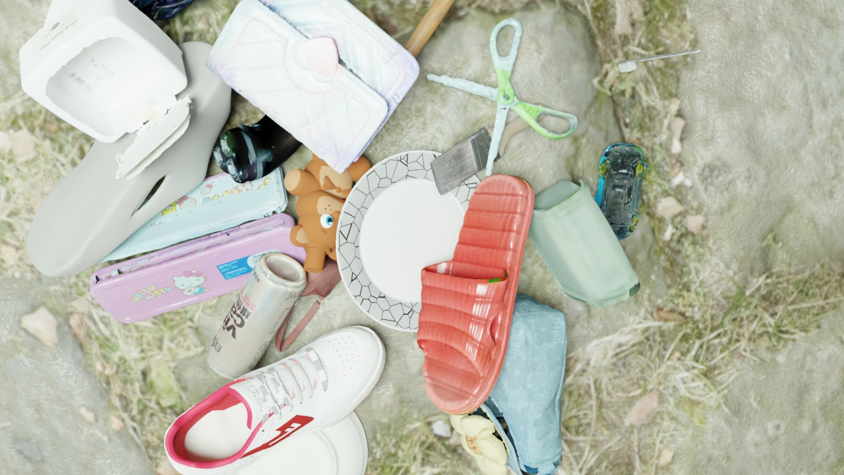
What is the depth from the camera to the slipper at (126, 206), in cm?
59.9
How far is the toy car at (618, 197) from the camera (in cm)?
66.5
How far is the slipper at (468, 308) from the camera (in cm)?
59.9
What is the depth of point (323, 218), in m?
0.577
